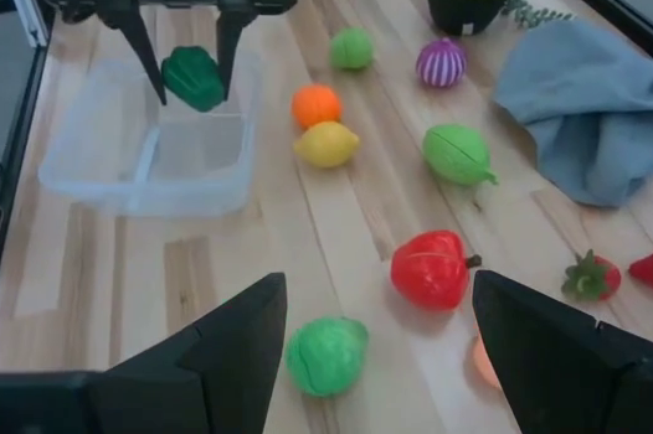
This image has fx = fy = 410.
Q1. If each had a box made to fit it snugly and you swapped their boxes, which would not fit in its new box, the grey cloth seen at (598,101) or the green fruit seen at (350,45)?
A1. the grey cloth

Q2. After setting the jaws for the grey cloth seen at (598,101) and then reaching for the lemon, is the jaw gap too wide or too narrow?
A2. too wide

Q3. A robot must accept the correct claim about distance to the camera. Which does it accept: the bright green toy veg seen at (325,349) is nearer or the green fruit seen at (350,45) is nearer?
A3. the bright green toy veg is nearer

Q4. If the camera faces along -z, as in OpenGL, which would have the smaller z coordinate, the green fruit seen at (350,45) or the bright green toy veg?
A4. the green fruit

